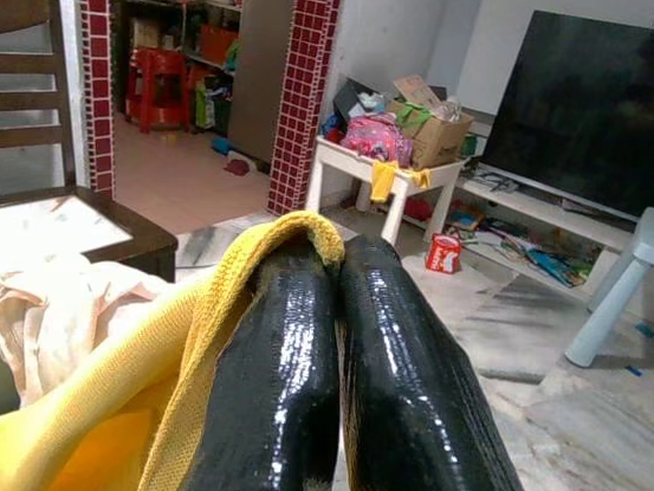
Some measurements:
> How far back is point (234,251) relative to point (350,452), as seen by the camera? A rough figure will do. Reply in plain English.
Roughly 21 millimetres farther from the camera.
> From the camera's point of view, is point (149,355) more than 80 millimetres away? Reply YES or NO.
YES
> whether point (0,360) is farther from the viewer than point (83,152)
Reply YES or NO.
NO
